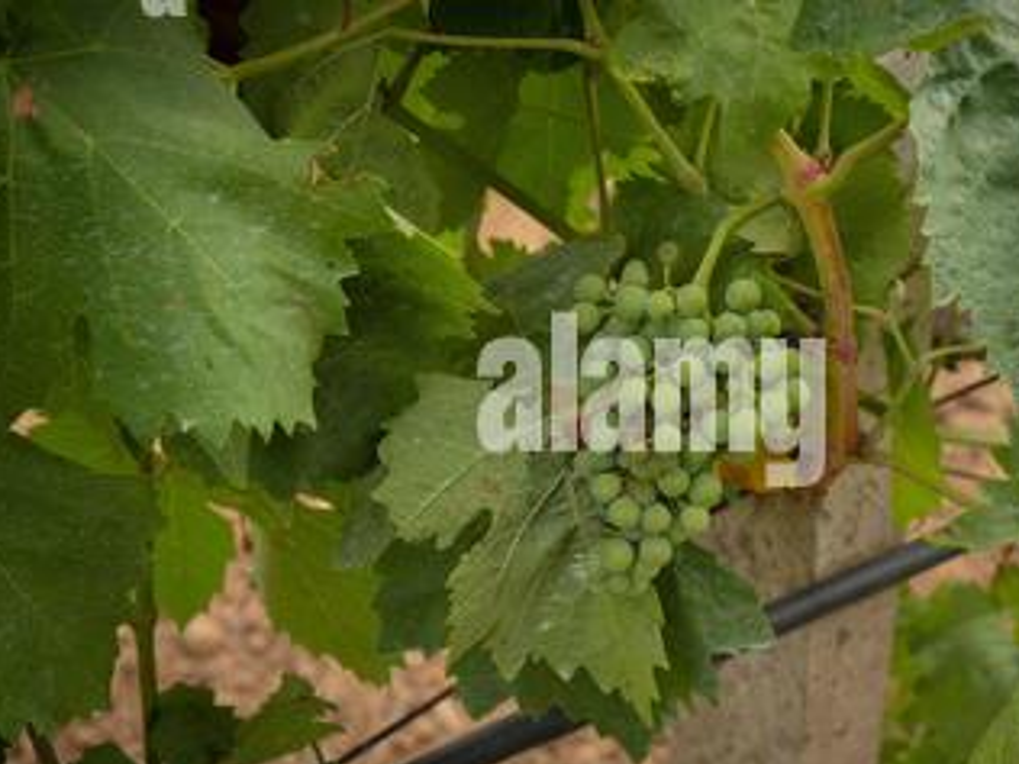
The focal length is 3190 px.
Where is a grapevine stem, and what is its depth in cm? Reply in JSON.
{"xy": [833, 291], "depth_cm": 127.0}
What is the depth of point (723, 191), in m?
1.28
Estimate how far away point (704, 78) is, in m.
1.16
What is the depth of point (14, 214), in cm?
113.3
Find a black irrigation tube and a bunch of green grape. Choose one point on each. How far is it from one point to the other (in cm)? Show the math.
Black irrigation tube: at (559, 726), depth ≈ 143.1 cm
Bunch of green grape: at (659, 478), depth ≈ 119.8 cm
Offset in the image plane ≈ 12.3 cm
Depth offset = 143.1 - 119.8 = 23.3 cm
Distance = √(offset in the image plane² + depth offset²) = √(12.3² + 23.3²) = 26.3 cm
